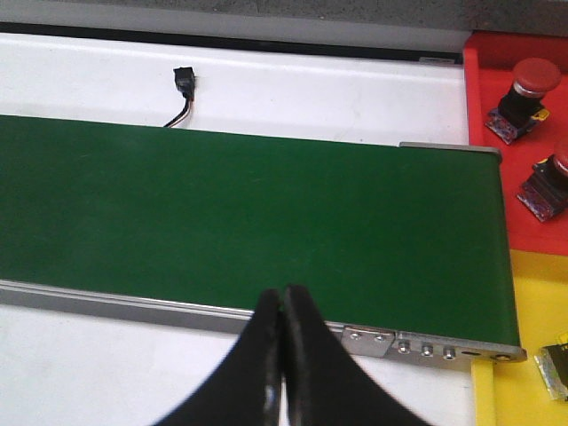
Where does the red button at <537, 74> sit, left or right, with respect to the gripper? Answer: right
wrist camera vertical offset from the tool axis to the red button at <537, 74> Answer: 4.1 cm up
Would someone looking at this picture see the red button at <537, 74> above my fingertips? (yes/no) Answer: yes
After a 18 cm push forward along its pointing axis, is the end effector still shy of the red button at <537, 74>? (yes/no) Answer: yes
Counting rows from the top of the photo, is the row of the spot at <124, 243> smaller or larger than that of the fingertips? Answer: smaller
